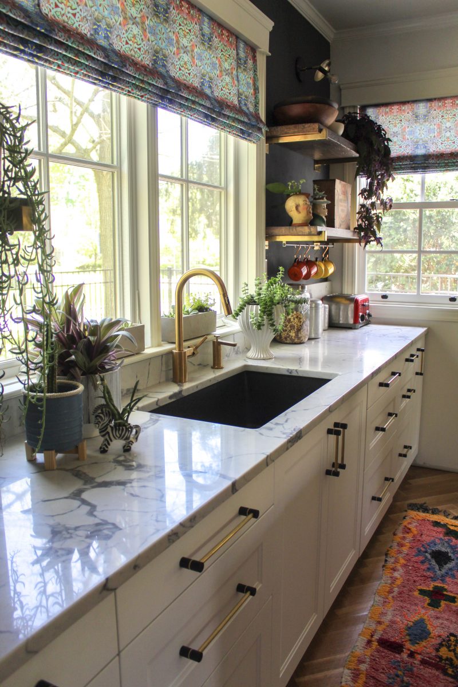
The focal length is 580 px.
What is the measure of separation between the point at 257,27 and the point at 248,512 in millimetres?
2203

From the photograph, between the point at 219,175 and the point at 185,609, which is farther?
the point at 219,175

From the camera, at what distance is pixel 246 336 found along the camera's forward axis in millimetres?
2566

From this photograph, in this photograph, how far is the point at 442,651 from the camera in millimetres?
2090

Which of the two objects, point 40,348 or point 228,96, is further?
point 228,96

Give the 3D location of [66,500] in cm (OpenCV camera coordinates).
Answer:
(-32, 31, 113)

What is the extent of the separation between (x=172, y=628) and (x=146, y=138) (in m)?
1.59

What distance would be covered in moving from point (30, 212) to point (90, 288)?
2.60ft

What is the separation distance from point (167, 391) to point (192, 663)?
3.14ft

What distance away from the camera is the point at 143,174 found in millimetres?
2053

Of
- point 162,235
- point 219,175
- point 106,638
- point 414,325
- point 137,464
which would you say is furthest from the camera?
point 414,325

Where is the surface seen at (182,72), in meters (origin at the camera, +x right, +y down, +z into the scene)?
(-0.17, -0.96, 2.04)

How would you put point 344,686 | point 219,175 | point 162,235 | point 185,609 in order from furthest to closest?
point 219,175
point 162,235
point 344,686
point 185,609

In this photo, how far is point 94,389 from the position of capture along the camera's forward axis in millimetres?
1497

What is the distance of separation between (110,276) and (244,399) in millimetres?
771

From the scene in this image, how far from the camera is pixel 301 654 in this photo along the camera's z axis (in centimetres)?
186

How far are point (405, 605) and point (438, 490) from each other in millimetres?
1263

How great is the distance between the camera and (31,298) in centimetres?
166

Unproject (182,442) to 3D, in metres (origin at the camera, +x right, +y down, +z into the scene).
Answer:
(-0.12, 0.26, 1.49)

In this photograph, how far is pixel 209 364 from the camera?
2.41 metres

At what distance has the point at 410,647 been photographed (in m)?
2.11

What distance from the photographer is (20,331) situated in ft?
5.42

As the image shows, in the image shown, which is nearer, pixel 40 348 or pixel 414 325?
pixel 40 348
